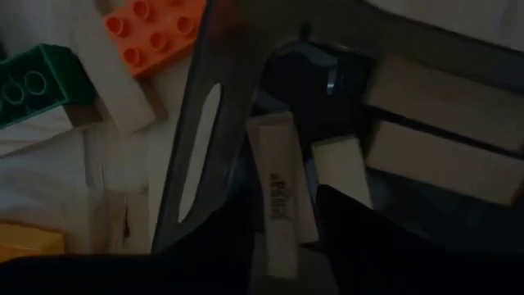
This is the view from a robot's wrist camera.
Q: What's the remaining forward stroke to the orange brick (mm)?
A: 47 millimetres
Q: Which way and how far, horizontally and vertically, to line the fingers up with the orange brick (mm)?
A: 64 millimetres to the left, 69 millimetres up
